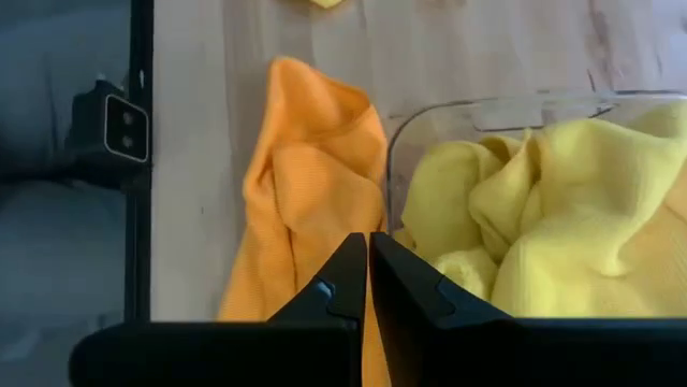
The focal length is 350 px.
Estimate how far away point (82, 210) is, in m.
0.282
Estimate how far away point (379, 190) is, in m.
0.240
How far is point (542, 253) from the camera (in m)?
0.152
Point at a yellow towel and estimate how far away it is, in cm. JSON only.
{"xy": [544, 215], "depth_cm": 17.1}
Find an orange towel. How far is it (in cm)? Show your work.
Pixel: (313, 197)
Edges: (244, 187), (383, 213)
Apparent size = √((383 − 244)² + (213 − 187)²) = 141 px
Real size ≈ 10.1 cm
Depth = focal length × real size ÷ apparent size = 350 × 10.1 ÷ 141 = 25.1 cm
